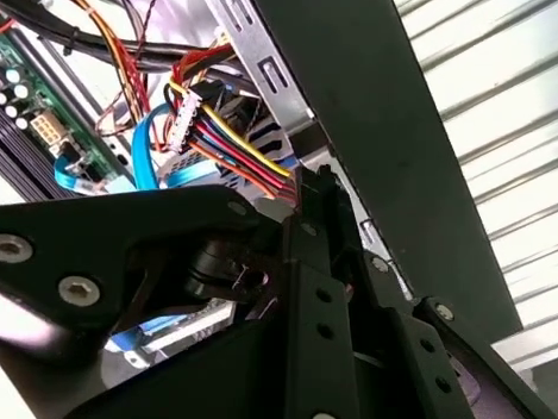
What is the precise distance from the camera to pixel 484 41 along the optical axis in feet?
1.043

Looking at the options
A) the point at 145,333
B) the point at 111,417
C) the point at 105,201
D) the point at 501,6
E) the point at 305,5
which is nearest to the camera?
the point at 111,417

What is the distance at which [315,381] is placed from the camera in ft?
0.230

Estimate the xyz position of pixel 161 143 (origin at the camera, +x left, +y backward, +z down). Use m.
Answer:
(0.069, -0.278, -0.038)

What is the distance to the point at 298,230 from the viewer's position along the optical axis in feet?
0.384

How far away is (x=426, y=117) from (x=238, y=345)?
11.0 centimetres

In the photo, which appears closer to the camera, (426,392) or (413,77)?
(426,392)

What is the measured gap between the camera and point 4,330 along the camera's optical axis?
67mm

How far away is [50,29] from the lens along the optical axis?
24.3 cm

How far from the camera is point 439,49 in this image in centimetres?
32.0

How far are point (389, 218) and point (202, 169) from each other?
0.418 feet

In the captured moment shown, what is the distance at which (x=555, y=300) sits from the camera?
42.6cm

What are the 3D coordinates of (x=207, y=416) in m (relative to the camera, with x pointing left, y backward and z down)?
(0.010, -0.066, 0.030)

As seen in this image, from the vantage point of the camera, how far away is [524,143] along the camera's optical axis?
355 millimetres

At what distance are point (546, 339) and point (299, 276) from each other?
451 mm

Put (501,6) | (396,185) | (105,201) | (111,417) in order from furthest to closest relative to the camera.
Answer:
(501,6), (396,185), (105,201), (111,417)

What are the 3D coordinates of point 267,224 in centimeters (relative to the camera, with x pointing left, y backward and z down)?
(0.3, -12.1, 0.4)

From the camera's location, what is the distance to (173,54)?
10.05 inches

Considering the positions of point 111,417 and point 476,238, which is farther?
point 476,238

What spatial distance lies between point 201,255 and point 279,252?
0.060 ft

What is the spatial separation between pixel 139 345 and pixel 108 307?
0.174 m

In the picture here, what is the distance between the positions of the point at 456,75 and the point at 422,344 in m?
0.280

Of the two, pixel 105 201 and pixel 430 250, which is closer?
pixel 105 201
